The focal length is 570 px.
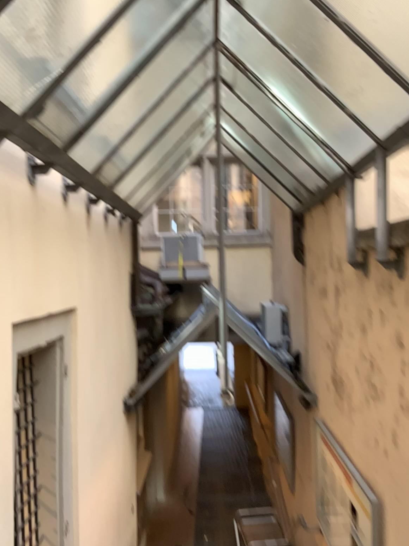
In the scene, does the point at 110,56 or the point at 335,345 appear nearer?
the point at 110,56

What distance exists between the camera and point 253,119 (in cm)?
408

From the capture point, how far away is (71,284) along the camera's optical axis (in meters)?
3.48

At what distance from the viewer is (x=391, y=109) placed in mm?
2335

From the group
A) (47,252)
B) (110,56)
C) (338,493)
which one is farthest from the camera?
(338,493)

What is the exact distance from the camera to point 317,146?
340cm

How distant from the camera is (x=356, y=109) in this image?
257cm

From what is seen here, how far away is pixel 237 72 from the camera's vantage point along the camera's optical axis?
342cm

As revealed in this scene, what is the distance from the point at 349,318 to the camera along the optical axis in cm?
373

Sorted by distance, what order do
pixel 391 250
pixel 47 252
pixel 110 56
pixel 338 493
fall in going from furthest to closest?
1. pixel 338 493
2. pixel 47 252
3. pixel 391 250
4. pixel 110 56

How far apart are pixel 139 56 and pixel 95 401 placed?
100 inches

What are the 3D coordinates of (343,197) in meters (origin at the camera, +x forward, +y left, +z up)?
(3.55, -0.87, 0.47)

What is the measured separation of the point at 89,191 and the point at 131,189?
27.8 inches

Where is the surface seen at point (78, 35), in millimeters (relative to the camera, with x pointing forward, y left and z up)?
(2035, 443, 838)

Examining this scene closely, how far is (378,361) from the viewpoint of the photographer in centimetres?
310

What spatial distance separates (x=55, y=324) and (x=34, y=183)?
3.23 ft

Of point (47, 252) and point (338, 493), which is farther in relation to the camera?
point (338, 493)

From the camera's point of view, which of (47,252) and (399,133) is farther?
(47,252)

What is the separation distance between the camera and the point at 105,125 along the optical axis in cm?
295

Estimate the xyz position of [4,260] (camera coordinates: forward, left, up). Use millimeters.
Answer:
(2396, 840, 51)

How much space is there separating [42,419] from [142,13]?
7.79 feet

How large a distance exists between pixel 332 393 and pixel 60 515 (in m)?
2.06

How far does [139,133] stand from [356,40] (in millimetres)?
1685
